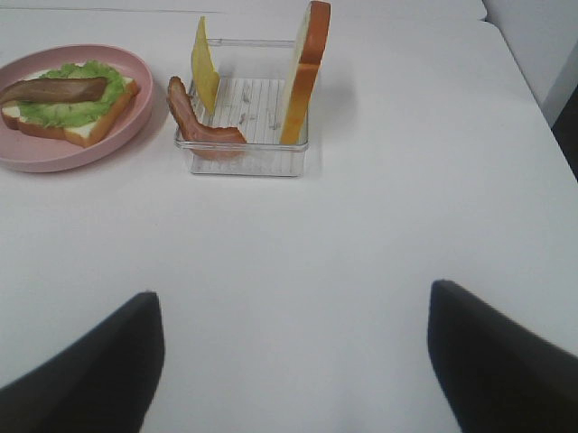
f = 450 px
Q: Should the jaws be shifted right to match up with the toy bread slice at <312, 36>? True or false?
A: true
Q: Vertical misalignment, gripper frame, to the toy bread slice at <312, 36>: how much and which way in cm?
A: About 6.5 centimetres up.
